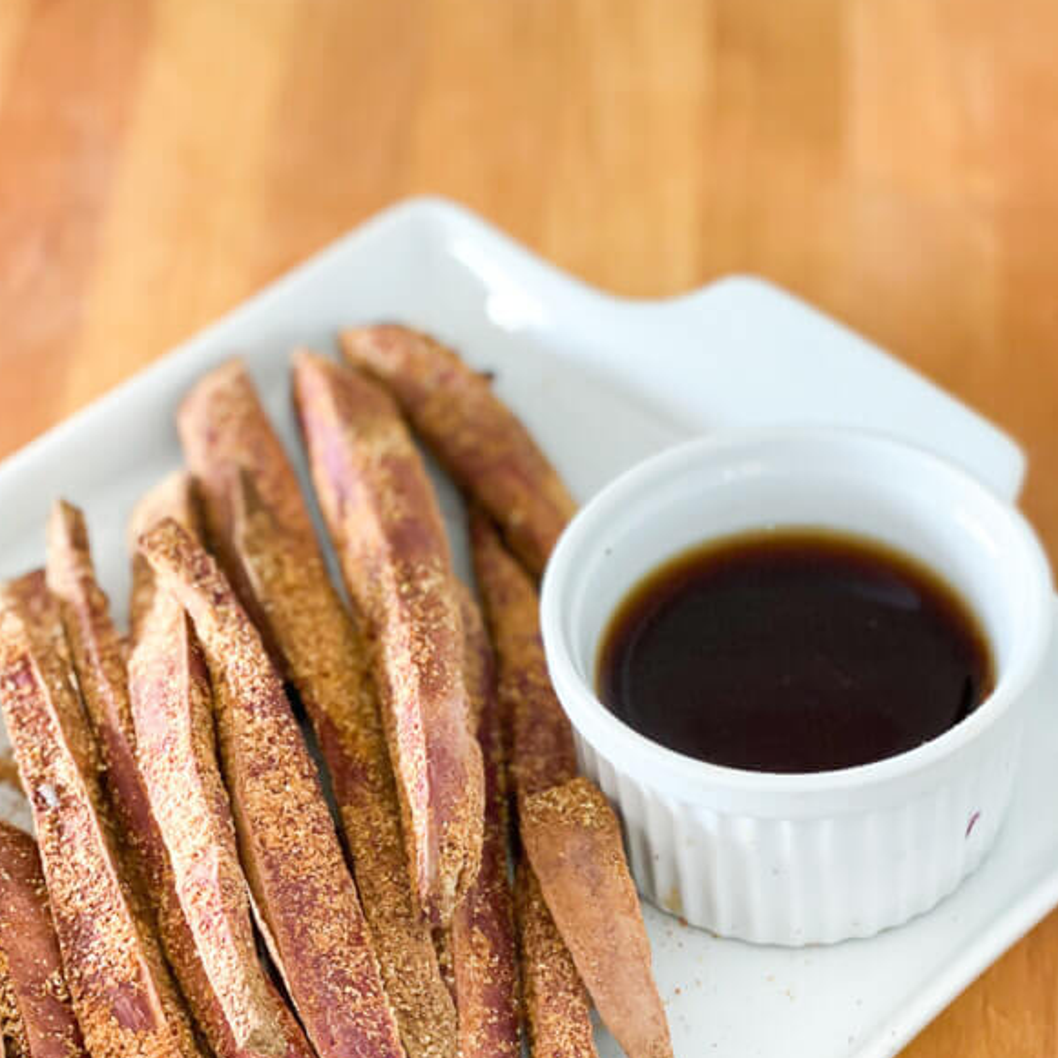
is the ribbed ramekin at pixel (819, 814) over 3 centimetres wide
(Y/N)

Y

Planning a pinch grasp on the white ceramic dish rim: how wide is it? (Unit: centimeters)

7.4 centimetres

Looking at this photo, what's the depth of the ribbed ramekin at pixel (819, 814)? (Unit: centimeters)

42.1 centimetres

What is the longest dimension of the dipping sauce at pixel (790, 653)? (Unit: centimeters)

5.8 centimetres

